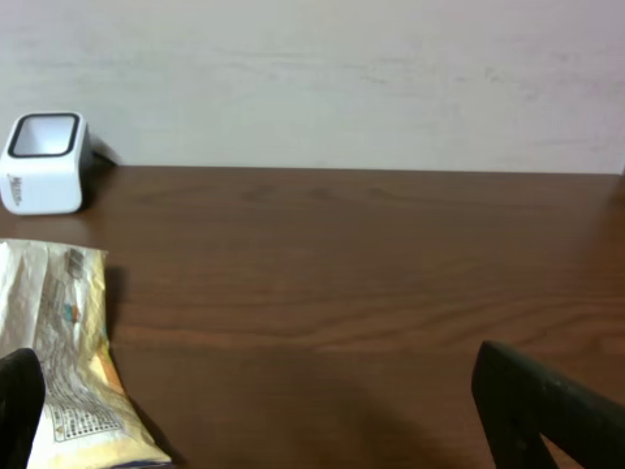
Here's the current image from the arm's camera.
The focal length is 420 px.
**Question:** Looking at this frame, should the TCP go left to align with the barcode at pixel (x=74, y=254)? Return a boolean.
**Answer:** true

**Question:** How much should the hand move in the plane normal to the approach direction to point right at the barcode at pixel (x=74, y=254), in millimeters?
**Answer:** 137 millimeters to the left, then 79 millimeters down

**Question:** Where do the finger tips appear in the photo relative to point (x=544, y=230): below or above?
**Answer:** below

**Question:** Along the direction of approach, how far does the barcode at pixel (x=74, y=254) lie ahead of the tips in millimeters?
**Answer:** approx. 215 millimeters

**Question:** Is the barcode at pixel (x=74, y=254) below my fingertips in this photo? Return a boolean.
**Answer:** false

